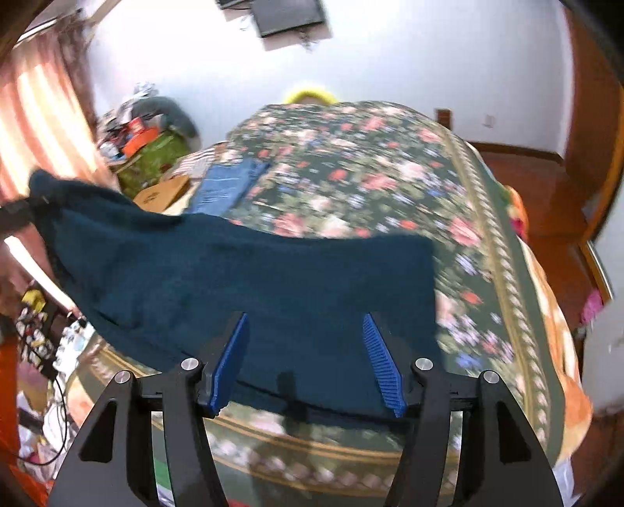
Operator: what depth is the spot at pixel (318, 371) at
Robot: 0.167 meters
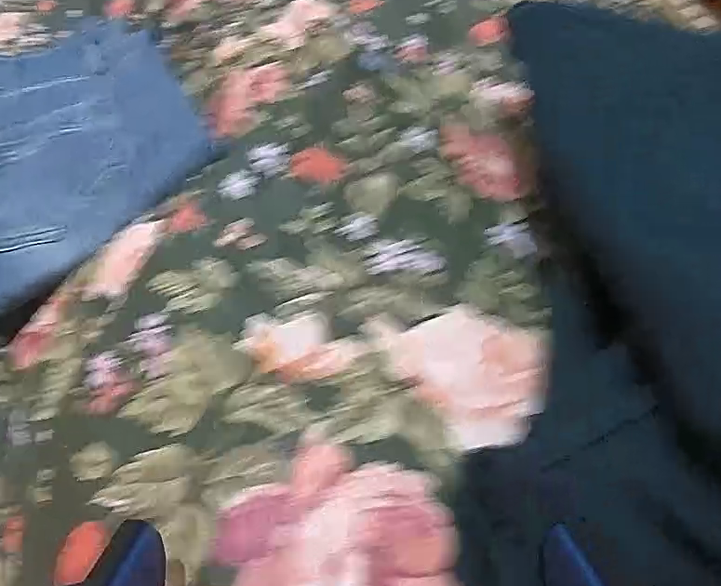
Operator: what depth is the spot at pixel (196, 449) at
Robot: 0.150 meters
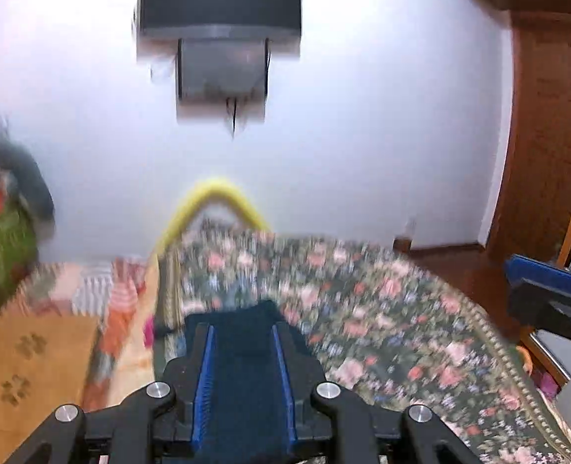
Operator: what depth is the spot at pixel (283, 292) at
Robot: 0.672 meters
